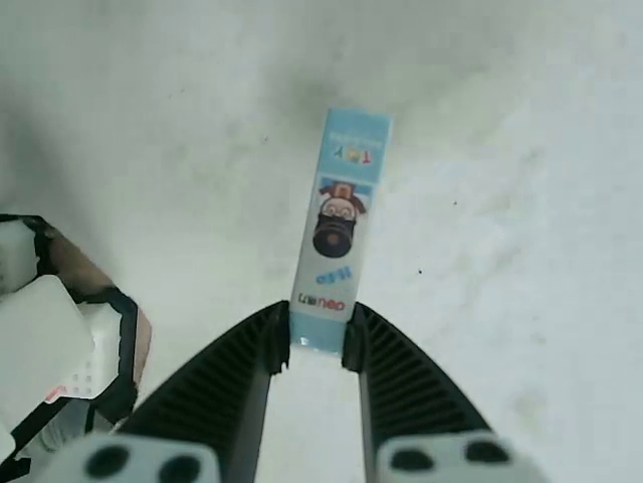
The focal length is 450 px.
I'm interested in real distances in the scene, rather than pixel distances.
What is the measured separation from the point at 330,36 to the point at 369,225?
7.4 centimetres

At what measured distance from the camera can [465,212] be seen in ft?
0.56

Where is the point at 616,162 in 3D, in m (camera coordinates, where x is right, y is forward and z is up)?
(0.094, 0.151, 0.026)

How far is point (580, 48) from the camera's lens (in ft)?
0.46

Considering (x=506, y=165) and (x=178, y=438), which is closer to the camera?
(x=178, y=438)

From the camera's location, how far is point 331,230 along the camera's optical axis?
0.12 m

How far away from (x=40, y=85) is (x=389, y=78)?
144 mm

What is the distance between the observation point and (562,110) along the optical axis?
0.486 ft

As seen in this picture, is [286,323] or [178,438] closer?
[178,438]

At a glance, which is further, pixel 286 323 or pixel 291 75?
pixel 291 75

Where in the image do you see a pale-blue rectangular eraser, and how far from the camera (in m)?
(338, 216), 0.124 m

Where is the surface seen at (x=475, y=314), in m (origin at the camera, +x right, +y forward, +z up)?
(0.060, 0.188, -0.030)

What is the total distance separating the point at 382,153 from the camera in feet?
0.40

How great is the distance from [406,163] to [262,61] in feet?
0.21

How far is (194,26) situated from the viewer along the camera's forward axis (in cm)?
16.3

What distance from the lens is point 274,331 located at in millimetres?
116

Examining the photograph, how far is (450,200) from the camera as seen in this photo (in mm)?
170

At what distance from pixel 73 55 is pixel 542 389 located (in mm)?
237
